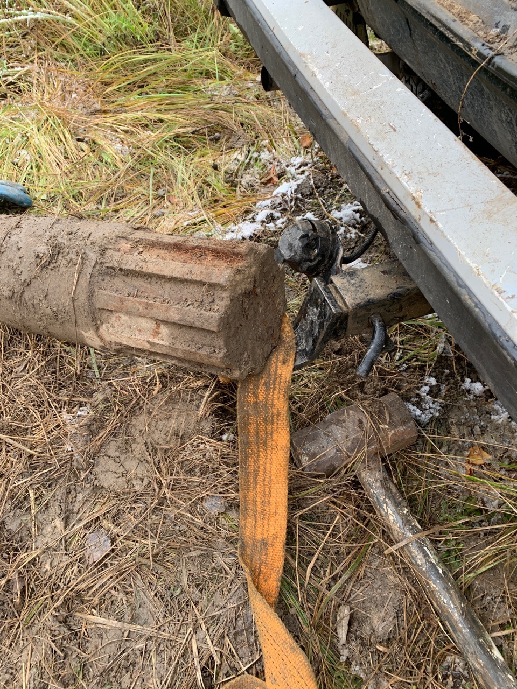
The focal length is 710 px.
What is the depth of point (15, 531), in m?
0.870
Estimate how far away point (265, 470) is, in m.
0.799
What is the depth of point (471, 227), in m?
0.583
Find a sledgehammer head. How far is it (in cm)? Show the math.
Pixel: (354, 435)
Edges: (293, 455), (411, 417)
Apparent size = √((411 - 293)² + (455 - 417)²) = 124 px
Real size ≈ 14.5 cm
Distance = focal length × real size / apparent size = 710 × 14.5 / 124 = 83.0 cm
